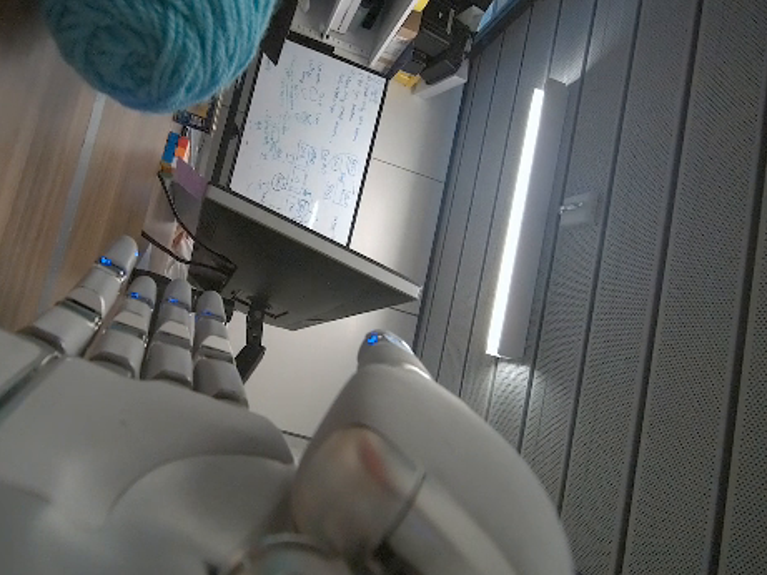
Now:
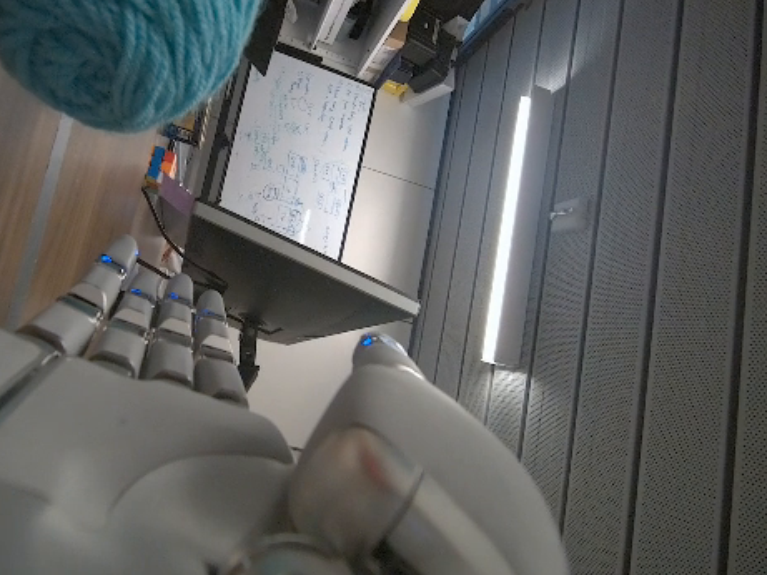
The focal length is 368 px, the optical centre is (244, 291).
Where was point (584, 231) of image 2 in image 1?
[593, 226]
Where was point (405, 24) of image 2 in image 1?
[418, 14]
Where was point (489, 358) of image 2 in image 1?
[494, 351]
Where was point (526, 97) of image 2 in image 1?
[540, 90]
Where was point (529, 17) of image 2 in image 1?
[547, 8]
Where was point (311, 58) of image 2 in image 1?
[324, 48]
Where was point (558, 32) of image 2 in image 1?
[575, 23]
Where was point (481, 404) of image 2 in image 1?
[484, 395]
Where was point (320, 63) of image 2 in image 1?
[332, 53]
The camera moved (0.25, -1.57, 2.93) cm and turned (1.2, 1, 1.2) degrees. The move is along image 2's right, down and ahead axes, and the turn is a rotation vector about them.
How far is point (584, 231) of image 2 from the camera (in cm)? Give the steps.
In image 1: (593, 226)
Lens distortion: small
Corrected for the turn = (593, 226) rotated by (-1.2, -1, -1.2) degrees = (578, 228)
Parallax in x = 578 - 584 = -6 px, too small to triangulate
Depth by eye ≈ 149.9 cm
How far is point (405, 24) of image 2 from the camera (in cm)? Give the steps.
In image 1: (418, 14)
Lens distortion: small, but non-square pixels can throw off triangulation
Depth by eye ≈ 215.8 cm
